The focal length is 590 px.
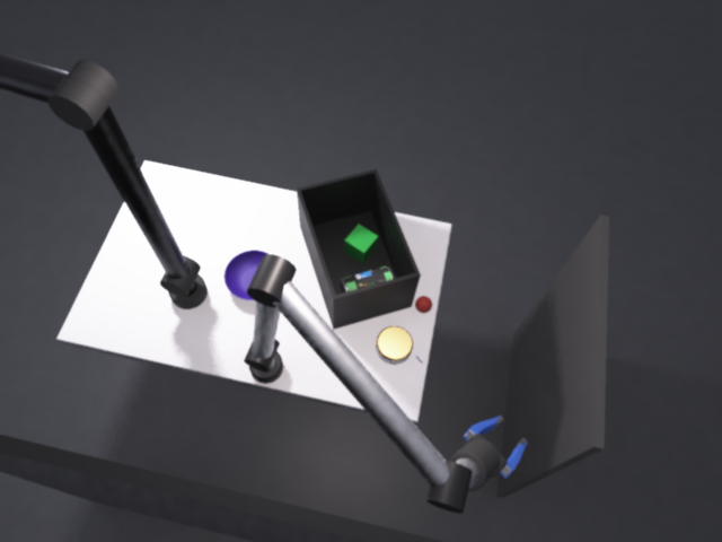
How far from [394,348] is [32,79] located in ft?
2.858

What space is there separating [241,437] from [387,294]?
2.830ft

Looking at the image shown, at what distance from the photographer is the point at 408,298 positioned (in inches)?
54.44

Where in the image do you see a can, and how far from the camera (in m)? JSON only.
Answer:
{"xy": [394, 344], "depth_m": 1.351}

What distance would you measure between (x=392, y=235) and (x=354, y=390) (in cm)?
57.9

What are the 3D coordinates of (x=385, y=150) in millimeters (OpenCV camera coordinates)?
(101, -501, 2449)

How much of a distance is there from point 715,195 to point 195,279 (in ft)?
6.994

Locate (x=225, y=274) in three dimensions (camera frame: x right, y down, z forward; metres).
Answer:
(-0.329, 0.010, 1.421)

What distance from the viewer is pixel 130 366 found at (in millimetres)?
1976

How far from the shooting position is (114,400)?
1.921 meters

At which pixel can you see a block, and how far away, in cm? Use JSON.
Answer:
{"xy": [360, 244], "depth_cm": 144.0}

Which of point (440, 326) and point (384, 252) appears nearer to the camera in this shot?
point (384, 252)

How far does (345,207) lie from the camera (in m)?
1.502

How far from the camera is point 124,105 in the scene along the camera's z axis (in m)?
2.504

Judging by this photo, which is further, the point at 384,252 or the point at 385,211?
the point at 384,252

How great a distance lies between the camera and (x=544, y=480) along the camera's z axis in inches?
73.19

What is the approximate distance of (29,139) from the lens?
240.0 centimetres

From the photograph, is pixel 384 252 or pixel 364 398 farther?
pixel 384 252

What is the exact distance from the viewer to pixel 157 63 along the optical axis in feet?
8.612
